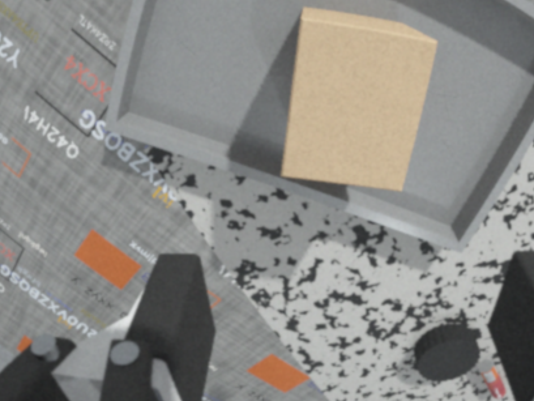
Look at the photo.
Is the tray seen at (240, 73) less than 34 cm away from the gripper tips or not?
Yes
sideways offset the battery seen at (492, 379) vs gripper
Right: 14.6 cm
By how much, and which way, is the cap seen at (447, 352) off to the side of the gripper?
Right: 9.3 cm
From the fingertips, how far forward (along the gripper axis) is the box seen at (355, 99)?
~8.6 cm
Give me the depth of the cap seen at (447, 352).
~30.2 cm
